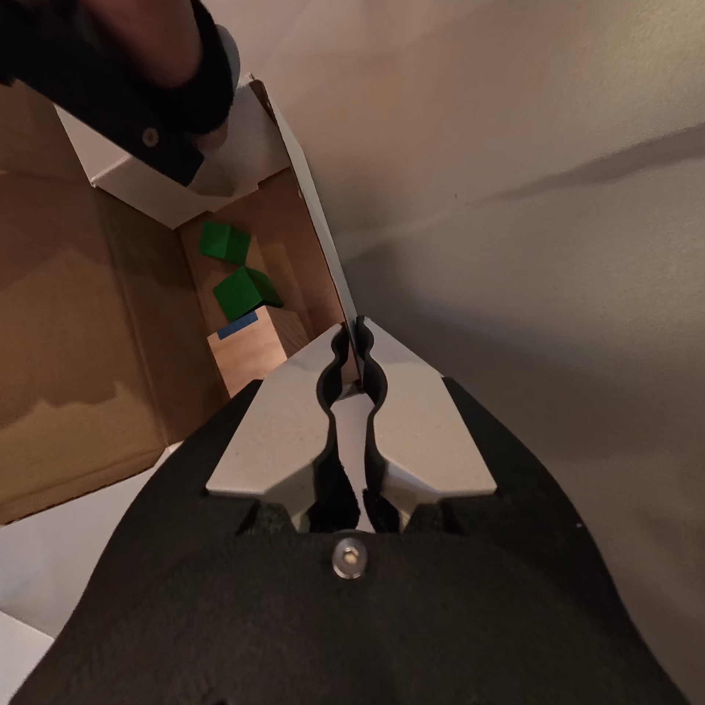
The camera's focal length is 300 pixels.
How far is the thin blue strip at (236, 329) from where the picture was taken, in metres? Answer: approximately 0.152 metres
Estimate how far from the lens point (190, 318) is. In metres, please. Answer: approximately 0.192 metres
How far from the camera would you say point (621, 457) is, in metres? Answer: approximately 0.142 metres
How far is point (121, 704) from me, looking through this camera, in metres? Answer: approximately 0.036 metres
Compare the depth of point (112, 239) and point (682, 264); which is closer to the camera? Answer: point (682, 264)
Could you work out the distance between point (682, 264) and the thin blue strip at (236, 329), in metres? Answer: approximately 0.212 metres
Depth to point (497, 136), please. In metres, please. Answer: approximately 0.154 metres
Give me the range from the camera to point (597, 119). In metres, please. Answer: approximately 0.142 metres
